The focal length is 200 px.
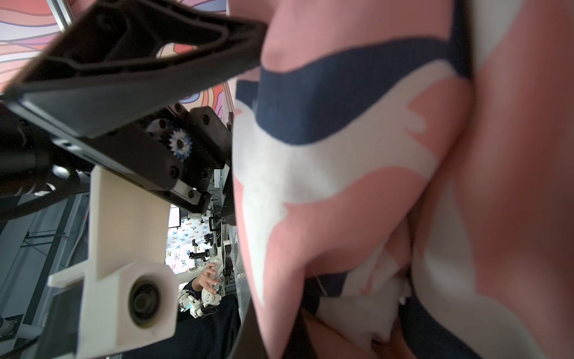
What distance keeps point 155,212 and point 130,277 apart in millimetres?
46

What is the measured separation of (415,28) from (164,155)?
129mm

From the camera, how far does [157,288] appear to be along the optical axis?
4.14 inches

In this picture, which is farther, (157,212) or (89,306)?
(157,212)

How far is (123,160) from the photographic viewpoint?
0.340 ft

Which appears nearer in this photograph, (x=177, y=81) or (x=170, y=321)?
(x=177, y=81)

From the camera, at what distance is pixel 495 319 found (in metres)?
0.061

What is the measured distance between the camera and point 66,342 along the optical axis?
89mm

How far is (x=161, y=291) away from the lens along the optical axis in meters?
0.106

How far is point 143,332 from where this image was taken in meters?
0.095

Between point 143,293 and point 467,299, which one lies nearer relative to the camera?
point 467,299

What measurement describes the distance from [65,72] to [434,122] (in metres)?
0.121

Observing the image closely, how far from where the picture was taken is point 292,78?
5.4cm

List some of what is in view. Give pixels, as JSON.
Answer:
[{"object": "shorts", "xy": [388, 155]}]

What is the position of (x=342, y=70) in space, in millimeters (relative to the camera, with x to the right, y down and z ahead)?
(16, -25, 49)

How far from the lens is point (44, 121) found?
7.7cm

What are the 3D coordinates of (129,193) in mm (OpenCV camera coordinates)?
(-88, 8, 119)

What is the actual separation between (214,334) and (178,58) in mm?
1035
